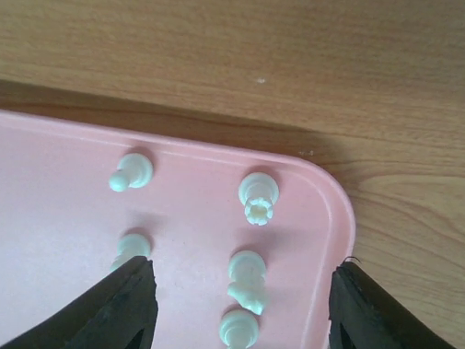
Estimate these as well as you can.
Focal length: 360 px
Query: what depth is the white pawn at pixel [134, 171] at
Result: about 15.6 cm
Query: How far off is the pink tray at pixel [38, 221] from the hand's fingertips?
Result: about 12.7 cm
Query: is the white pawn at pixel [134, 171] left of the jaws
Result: yes
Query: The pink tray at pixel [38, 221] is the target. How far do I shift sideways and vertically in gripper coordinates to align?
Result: left 10.1 cm, then down 3.4 cm
